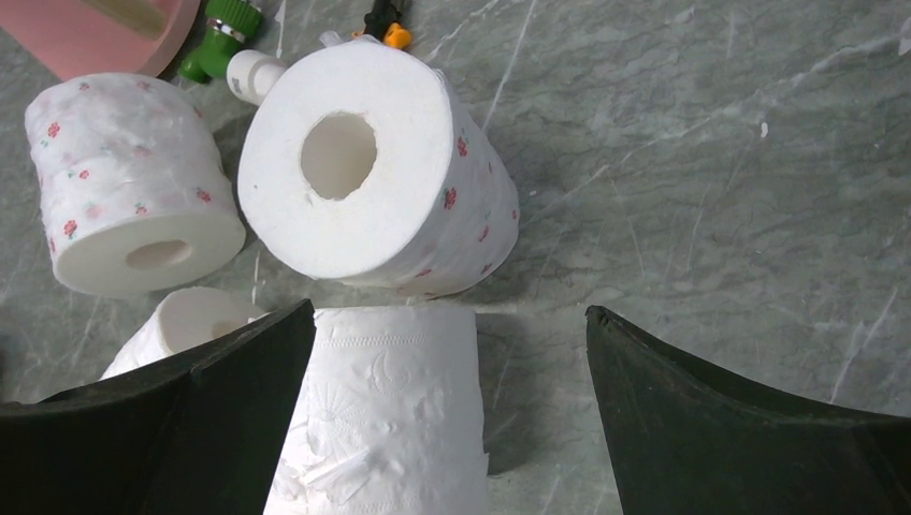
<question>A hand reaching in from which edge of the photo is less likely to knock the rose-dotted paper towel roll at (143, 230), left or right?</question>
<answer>Right.</answer>
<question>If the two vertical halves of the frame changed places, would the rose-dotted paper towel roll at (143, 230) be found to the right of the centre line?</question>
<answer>Yes.</answer>
